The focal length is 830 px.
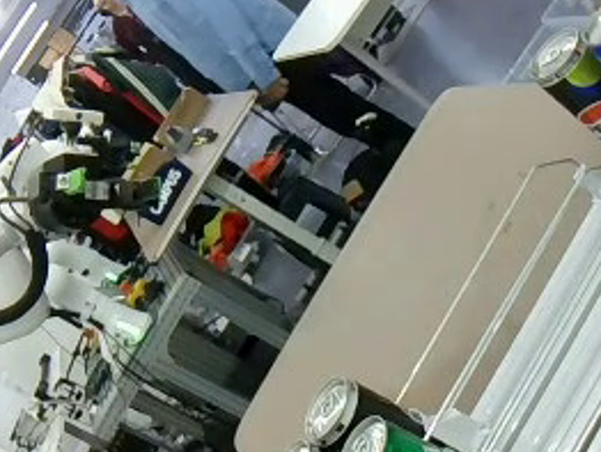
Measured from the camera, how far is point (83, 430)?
3077mm

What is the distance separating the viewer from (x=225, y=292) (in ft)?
9.646

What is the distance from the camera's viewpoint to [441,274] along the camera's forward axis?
0.897 meters

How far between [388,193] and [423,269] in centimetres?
23.0

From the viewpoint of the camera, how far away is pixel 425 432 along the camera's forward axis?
631mm

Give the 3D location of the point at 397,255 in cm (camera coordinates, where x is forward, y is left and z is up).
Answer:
(101.0, -11.8, -3.6)

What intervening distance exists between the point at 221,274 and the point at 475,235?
7.220ft

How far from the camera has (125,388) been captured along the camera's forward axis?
9.466 feet

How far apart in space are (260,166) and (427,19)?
4.024 feet

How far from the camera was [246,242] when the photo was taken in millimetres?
4690

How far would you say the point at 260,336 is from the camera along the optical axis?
3.009 m

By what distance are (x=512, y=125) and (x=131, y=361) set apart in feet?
6.654

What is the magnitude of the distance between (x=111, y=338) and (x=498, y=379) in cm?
234.2

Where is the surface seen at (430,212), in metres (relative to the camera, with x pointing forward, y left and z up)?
(0.999, -0.156, 0.018)

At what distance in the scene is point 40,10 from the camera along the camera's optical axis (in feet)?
20.363

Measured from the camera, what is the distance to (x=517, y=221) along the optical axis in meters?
0.826

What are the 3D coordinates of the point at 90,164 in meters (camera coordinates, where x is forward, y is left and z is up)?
(0.944, 0.244, 0.074)

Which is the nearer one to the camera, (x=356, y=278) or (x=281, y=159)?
(x=356, y=278)

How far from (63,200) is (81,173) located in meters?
0.038
